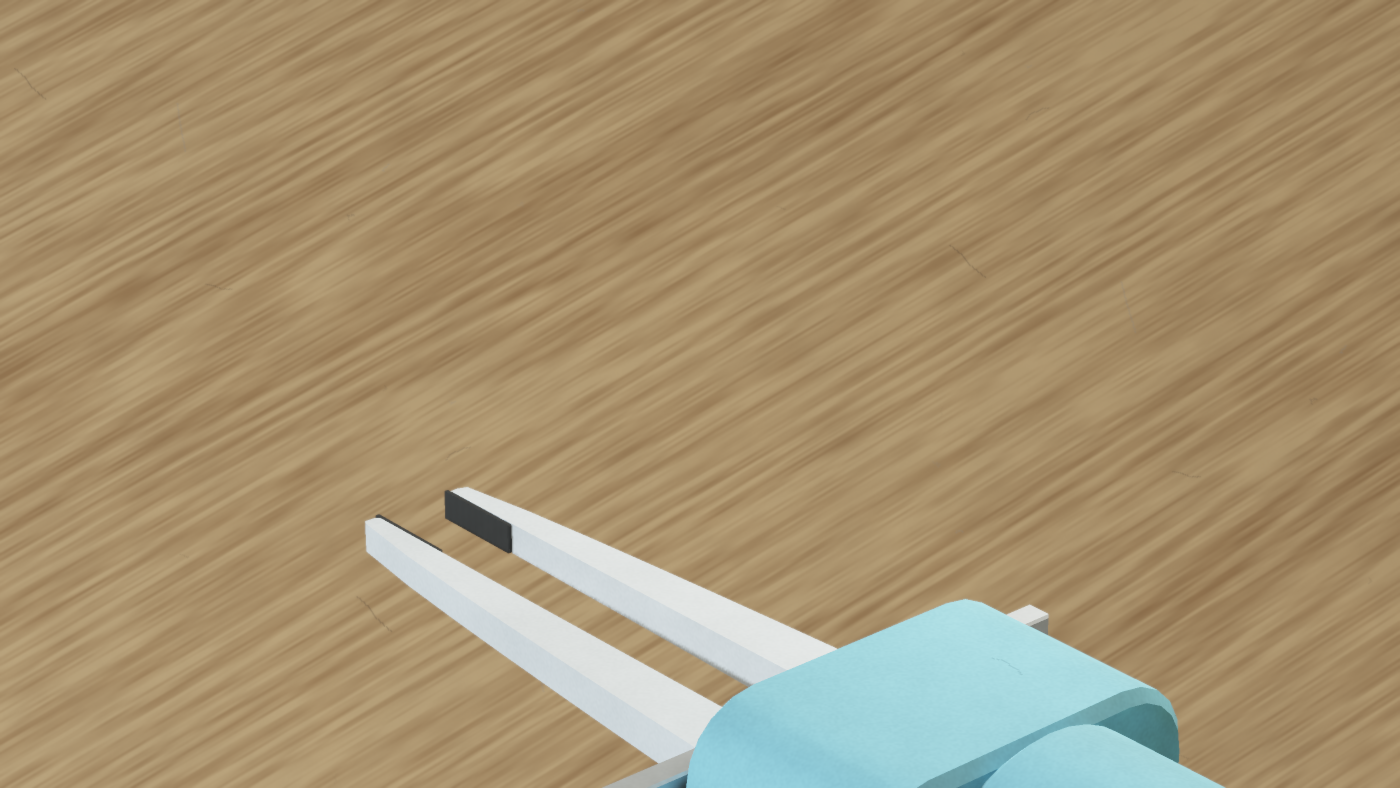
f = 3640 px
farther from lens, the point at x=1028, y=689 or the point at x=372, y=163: the point at x=372, y=163
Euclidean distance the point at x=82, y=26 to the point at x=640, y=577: 51.7in
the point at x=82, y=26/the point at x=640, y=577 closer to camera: the point at x=640, y=577
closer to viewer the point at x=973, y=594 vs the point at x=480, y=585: the point at x=480, y=585
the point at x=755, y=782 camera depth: 24.5in
